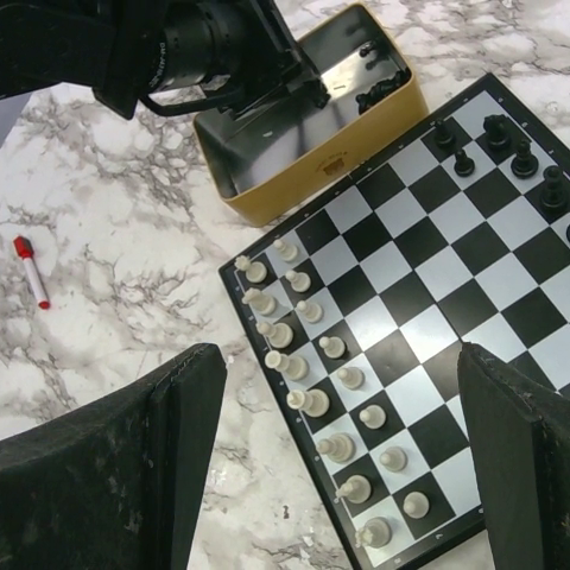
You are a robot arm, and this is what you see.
[request] Question for the scene: gripper goes 40 cm ahead in its facing direction — is the board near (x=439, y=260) still beyond it?
[reply] no
[request] Please say whether the board lies to the right of the robot's hand.
[reply] yes
